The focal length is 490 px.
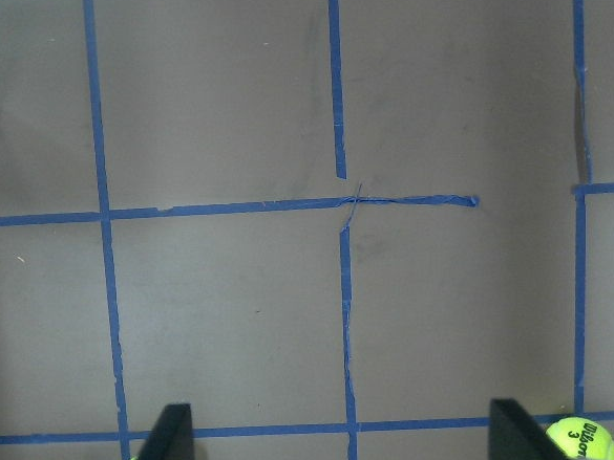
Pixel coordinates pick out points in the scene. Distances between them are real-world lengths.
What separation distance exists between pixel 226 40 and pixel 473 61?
0.244 metres

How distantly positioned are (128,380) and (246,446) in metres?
0.143

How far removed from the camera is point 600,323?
499mm

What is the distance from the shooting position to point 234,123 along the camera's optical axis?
48.8 cm

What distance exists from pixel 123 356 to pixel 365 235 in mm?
284

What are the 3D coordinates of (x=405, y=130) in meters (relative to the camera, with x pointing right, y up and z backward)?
(0.098, 0.099, -0.487)

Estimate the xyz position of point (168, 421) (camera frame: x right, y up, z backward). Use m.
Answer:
(-0.038, -0.053, -0.132)

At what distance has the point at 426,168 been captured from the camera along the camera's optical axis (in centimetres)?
48.9

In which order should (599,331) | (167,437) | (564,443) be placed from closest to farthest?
(167,437) → (564,443) → (599,331)

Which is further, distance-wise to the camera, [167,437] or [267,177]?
[267,177]

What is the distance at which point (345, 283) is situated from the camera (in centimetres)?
49.9

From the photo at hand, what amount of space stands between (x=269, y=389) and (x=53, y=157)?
326mm

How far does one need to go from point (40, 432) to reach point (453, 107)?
0.551m

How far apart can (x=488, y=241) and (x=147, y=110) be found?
1.206 ft

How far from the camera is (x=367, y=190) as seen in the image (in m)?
0.492

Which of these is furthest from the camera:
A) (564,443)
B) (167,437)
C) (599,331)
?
(599,331)

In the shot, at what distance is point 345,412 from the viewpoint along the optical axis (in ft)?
1.673

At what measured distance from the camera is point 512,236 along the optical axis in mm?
493

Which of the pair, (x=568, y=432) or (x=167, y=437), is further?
(x=568, y=432)

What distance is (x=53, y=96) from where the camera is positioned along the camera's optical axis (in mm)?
489

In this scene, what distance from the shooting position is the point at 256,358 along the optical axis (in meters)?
0.507

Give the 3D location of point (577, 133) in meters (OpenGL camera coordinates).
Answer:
(0.267, 0.095, -0.484)
